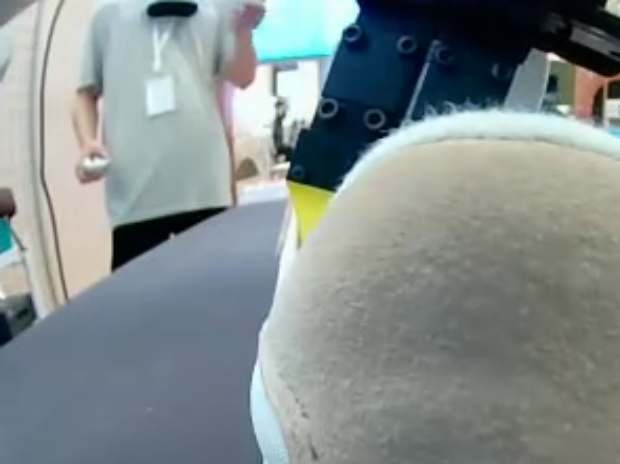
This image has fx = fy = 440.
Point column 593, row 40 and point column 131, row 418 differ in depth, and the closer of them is point column 593, row 40.
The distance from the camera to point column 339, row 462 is 2.0 inches.
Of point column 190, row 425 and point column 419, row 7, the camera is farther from point column 190, row 425.
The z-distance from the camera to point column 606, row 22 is 3.4 inches.
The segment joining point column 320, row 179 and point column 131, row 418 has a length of 7.2 inches.
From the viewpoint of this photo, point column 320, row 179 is 4.2 inches away.
